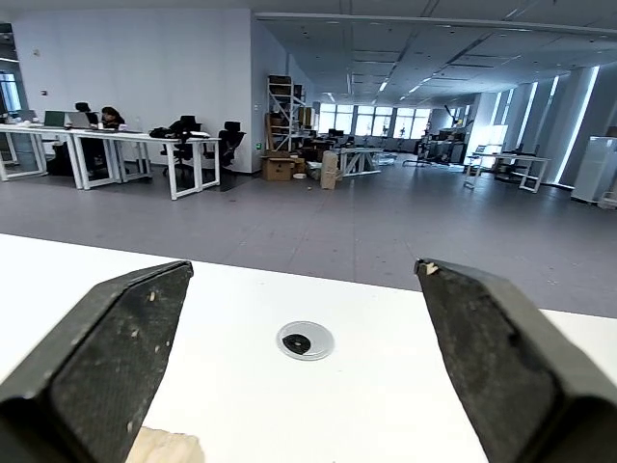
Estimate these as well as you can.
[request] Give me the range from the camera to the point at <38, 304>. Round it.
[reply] 13 inches
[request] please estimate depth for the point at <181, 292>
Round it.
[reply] 4 inches
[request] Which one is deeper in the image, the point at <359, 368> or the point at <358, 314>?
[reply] The point at <358, 314>
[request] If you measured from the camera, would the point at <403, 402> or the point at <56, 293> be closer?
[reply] The point at <403, 402>
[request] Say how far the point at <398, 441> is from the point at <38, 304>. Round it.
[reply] 15 inches
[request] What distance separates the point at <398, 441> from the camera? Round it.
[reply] 8 inches
